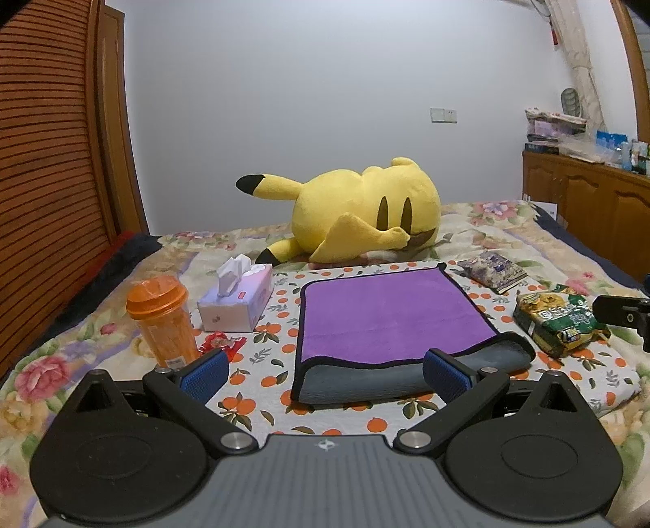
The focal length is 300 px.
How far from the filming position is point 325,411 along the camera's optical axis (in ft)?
1.051

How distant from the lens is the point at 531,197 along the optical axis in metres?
1.643

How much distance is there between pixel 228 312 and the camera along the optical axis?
467 millimetres

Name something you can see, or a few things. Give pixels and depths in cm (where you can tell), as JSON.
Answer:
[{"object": "purple towel", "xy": [389, 312], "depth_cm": 49.3}, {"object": "grey underside", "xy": [365, 382], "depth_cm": 33.2}, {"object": "red wrapper", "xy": [219, 343]}, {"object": "orange bottle", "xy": [162, 320], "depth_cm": 31.8}, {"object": "orange-print cloth", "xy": [325, 423], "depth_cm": 30.5}, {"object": "tissue box", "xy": [240, 300], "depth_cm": 46.2}]

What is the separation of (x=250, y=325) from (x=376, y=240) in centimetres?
35.6

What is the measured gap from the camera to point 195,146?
163.5 centimetres

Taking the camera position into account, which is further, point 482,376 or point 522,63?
point 522,63

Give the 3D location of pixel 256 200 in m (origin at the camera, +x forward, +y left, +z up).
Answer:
(1.799, 0.445, 0.501)

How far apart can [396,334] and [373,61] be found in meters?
1.716

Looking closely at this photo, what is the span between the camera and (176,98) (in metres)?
1.482

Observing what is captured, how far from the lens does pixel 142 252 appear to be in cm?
81.8

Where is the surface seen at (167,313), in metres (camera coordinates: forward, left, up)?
(0.318, 0.187, -0.037)

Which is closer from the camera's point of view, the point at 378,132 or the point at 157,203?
the point at 378,132

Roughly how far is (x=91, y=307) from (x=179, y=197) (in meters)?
1.436

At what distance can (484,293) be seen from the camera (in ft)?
1.705

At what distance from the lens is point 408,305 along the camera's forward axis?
50.9 cm

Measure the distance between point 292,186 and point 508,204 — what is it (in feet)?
2.829
